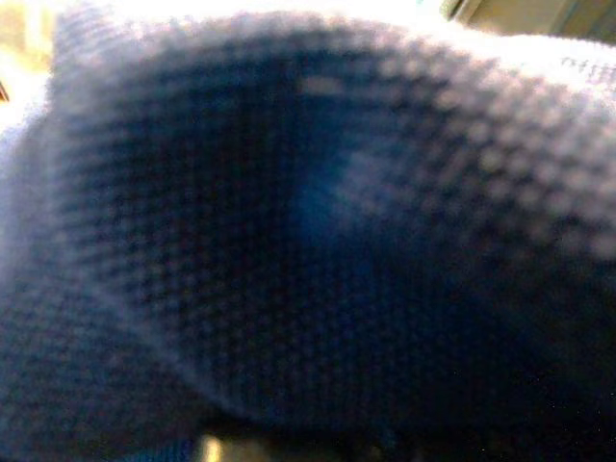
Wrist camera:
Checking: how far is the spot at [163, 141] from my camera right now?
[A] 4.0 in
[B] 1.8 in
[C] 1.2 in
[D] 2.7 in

B

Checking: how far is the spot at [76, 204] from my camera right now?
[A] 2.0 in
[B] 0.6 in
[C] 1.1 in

A

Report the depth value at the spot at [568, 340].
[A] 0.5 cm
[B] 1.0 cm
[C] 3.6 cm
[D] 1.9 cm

C

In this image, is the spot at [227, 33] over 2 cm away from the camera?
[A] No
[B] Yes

B

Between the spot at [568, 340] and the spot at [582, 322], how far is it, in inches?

0.1 in.

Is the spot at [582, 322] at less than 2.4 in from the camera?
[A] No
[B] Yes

B

